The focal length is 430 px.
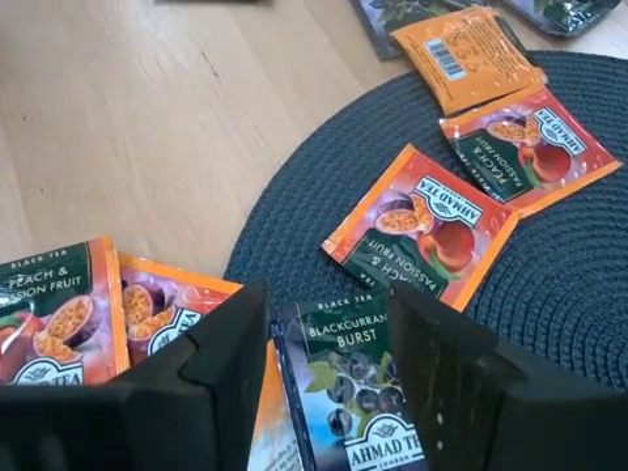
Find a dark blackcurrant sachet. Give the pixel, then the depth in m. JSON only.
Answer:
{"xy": [340, 360], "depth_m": 0.166}

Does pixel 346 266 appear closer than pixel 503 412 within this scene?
No

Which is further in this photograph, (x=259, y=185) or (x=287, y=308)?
(x=259, y=185)

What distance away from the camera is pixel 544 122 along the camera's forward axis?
239 millimetres

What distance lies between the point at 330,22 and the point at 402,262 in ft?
0.540

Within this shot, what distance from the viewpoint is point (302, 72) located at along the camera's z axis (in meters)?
0.246

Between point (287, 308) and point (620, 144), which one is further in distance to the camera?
point (620, 144)

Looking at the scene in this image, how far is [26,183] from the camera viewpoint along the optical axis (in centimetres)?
19.9

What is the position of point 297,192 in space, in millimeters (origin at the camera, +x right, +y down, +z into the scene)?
(-8, -21, 209)

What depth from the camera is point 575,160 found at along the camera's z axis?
0.229 m

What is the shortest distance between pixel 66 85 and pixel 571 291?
277 mm

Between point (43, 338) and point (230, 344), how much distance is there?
0.133 metres

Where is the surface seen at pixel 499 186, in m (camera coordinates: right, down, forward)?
(0.093, -0.025, 0.218)

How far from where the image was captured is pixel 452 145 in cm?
22.7

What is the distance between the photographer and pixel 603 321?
19.3 cm

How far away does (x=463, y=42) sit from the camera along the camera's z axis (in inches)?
10.14

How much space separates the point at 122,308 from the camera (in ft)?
0.557

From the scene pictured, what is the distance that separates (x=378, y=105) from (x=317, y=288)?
0.113 meters
